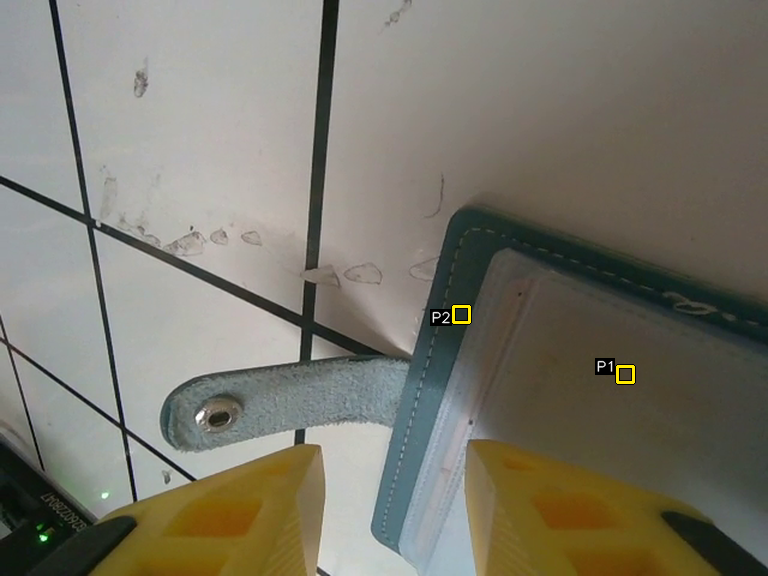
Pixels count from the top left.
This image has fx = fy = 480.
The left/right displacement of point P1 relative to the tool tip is 4.0 centimetres to the right.
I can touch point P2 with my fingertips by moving 1.4 centimetres to the right, 2.5 centimetres up and 1.7 centimetres forward.
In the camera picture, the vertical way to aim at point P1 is up.
